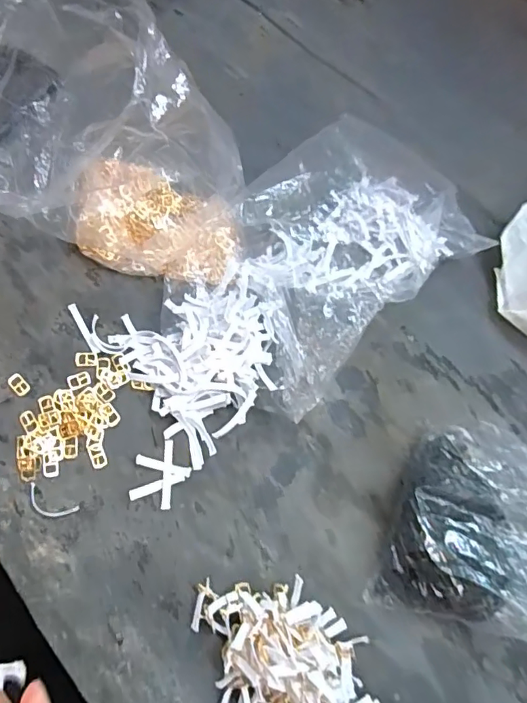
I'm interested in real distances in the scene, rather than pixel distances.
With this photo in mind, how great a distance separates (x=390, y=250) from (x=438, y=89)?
0.731ft

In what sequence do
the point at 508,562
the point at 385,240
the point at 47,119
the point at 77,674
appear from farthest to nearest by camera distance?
1. the point at 385,240
2. the point at 508,562
3. the point at 77,674
4. the point at 47,119

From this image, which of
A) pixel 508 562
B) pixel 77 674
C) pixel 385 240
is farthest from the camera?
pixel 385 240

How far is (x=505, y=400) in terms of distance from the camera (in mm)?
492

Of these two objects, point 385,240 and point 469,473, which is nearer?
point 469,473

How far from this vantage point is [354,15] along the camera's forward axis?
564 millimetres

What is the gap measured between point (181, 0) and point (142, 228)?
30.1 centimetres

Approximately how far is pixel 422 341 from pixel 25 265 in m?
0.36

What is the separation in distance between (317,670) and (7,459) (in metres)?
0.25

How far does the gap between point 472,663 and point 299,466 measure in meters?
0.16

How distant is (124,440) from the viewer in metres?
0.39

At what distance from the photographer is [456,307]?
0.50 meters

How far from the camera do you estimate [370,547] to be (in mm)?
420

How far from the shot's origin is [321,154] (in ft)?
1.60

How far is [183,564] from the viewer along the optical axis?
0.38 meters

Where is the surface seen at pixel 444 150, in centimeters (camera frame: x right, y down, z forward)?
(18.3, -22.6, 56.6)

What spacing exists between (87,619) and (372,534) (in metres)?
0.22

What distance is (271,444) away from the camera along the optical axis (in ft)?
1.40

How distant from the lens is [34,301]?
39.4 centimetres

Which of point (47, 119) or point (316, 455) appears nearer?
point (47, 119)

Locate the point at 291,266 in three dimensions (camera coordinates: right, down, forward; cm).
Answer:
(1.8, -8.3, 45.6)

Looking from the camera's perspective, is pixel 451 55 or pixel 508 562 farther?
pixel 451 55

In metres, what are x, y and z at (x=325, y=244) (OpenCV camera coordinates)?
(0.050, -0.108, 0.478)
